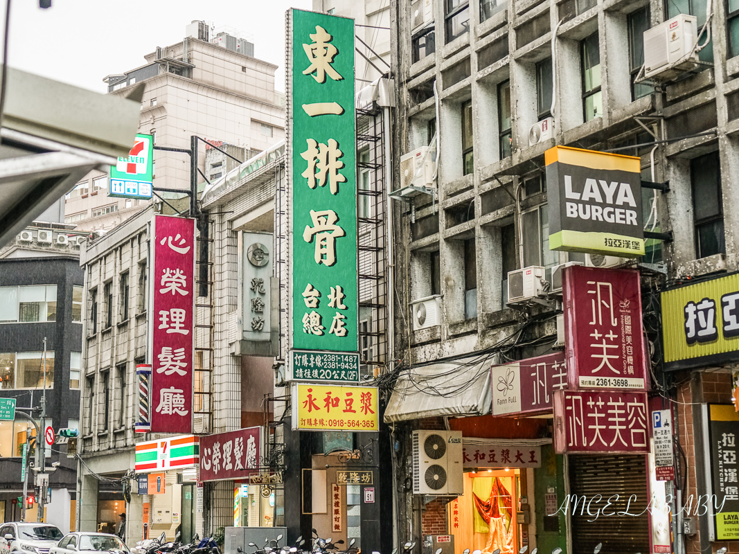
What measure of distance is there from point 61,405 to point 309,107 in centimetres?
3913

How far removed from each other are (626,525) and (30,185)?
583 inches

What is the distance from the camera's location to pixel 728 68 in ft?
46.2

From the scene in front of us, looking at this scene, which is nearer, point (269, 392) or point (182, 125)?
point (269, 392)

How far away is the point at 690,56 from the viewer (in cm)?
1426

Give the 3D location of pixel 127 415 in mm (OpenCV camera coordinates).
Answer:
(-8841, 5066, 36034)

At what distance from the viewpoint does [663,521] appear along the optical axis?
14643mm

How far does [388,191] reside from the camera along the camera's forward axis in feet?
73.3

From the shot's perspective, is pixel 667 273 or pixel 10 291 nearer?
pixel 667 273

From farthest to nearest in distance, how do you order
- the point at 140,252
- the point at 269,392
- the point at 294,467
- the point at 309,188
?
the point at 140,252
the point at 269,392
the point at 294,467
the point at 309,188

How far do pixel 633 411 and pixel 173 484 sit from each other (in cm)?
2435

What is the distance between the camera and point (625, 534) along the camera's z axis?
1826cm

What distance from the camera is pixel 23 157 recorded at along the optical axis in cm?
566

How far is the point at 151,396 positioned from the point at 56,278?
31.3 metres

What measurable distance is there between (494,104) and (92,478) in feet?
89.1

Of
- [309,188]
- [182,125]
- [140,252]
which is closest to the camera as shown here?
[309,188]

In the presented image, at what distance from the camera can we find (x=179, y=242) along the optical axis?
28.8 meters

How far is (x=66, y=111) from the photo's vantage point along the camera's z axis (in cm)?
567

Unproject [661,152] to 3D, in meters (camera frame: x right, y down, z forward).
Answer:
(4.54, -1.93, 15.23)

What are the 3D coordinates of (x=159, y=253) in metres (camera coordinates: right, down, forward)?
(-6.03, -0.69, 28.38)

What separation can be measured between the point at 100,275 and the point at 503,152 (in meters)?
24.7

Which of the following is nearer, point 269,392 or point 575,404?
point 575,404

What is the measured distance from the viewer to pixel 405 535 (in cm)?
2108
